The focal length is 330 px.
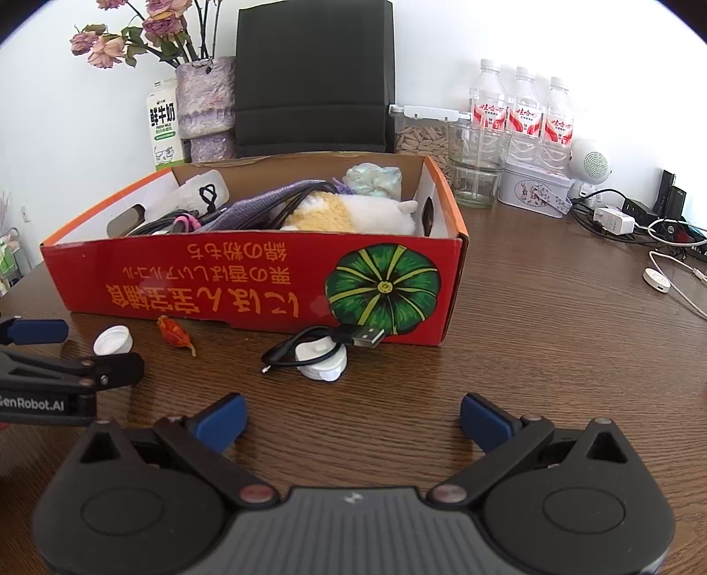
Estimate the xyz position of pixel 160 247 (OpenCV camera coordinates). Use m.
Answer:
(-0.114, -0.042, 0.165)

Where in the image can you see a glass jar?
[475, 177]

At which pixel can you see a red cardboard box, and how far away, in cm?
(221, 283), 17.9 cm

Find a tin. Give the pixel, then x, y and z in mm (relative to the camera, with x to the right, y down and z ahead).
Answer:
(535, 190), at (261, -186, 399)

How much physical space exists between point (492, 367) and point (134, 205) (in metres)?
0.384

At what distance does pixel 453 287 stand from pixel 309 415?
0.099 metres

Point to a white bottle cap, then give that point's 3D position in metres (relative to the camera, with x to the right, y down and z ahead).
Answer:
(113,341), at (-0.166, 0.015, 0.181)

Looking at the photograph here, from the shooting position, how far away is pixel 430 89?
18.07 inches

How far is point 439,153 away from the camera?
1.414 ft

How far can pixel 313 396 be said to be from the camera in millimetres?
166

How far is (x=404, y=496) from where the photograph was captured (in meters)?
0.055

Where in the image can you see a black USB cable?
(321, 354)

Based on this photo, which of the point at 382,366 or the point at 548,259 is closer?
the point at 382,366

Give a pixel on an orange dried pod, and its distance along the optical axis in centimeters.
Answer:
(175, 330), 18.6 centimeters

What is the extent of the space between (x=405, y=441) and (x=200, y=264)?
0.475ft

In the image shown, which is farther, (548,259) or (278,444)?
(548,259)

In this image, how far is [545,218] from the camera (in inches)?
15.72

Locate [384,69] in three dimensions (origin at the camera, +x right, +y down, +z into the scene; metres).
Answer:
(0.041, -0.350, 0.362)

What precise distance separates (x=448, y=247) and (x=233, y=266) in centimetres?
11.3

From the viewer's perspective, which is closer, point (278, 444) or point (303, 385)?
point (278, 444)

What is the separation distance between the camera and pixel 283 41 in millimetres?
365

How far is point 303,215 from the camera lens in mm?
219

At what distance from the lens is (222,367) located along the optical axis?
181 mm
